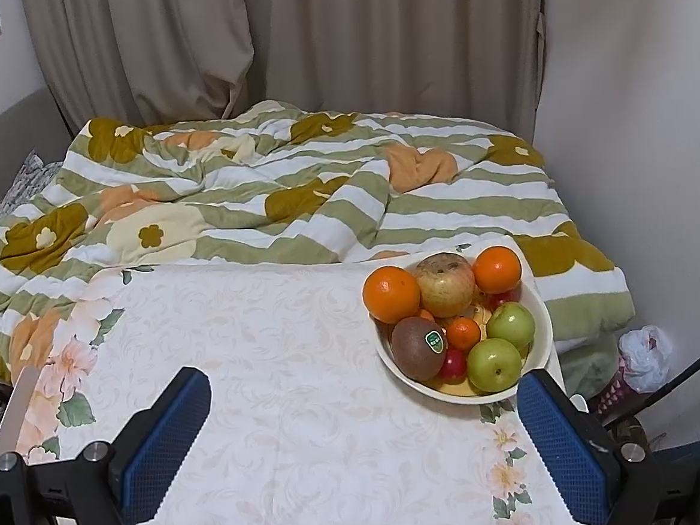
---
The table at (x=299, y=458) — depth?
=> 30.6 cm
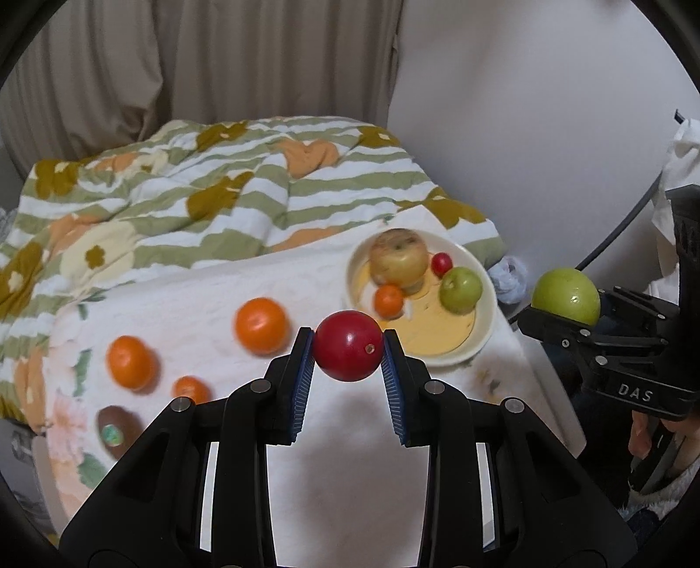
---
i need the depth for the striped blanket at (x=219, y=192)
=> 64.3 cm
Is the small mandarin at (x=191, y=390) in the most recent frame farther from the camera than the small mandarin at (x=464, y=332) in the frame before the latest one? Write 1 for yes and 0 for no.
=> 0
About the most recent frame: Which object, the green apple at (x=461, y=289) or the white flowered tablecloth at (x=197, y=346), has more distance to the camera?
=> the green apple
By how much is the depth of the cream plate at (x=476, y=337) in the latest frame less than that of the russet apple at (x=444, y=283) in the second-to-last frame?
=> 8.6 cm
